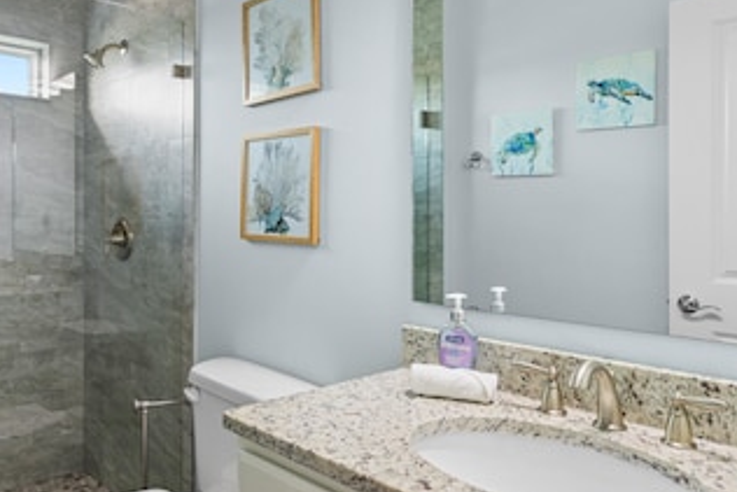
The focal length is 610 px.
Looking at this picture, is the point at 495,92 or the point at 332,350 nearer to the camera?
the point at 495,92

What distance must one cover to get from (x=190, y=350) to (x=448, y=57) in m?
1.35

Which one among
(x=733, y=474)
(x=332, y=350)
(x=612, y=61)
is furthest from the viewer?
(x=332, y=350)

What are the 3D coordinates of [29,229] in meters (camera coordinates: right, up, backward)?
(-1.29, 0.06, -2.13)

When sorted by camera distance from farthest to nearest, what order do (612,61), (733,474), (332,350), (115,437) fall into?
(115,437)
(332,350)
(612,61)
(733,474)

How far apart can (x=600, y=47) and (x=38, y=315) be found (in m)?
2.07

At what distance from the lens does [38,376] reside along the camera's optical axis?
88.0 inches

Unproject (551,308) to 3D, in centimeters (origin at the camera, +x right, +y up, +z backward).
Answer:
(33, -12, -128)

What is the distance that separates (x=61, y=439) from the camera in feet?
7.55

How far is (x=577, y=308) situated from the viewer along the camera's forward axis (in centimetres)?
125

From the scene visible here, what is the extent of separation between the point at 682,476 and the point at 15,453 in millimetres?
2188

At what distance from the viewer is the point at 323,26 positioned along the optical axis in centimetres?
163

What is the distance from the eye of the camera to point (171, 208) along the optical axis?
2.13 metres

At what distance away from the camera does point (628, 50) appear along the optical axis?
45.8 inches

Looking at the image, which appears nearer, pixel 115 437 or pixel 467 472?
pixel 467 472

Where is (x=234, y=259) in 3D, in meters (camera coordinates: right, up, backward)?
(-0.45, -0.04, -1.94)

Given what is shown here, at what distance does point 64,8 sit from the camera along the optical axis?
2.10m

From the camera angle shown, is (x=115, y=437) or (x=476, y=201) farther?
(x=115, y=437)

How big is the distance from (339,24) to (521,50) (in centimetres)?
52

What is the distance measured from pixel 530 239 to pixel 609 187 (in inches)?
7.0

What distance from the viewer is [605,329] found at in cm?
123

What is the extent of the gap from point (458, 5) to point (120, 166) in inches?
56.2

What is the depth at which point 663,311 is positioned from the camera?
1.15 metres
